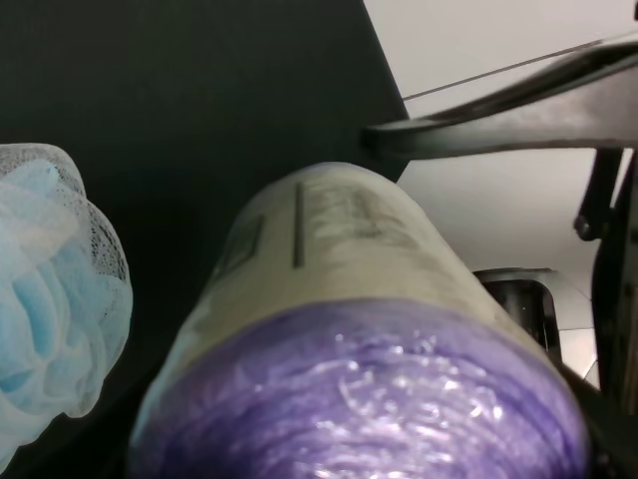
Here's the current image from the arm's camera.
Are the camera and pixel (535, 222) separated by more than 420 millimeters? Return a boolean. true
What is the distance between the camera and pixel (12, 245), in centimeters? 20
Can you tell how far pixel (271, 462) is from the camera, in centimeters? 7
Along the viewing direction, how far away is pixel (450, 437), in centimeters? 7
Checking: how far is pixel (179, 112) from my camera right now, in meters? 0.40
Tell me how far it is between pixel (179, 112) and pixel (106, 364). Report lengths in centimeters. 20
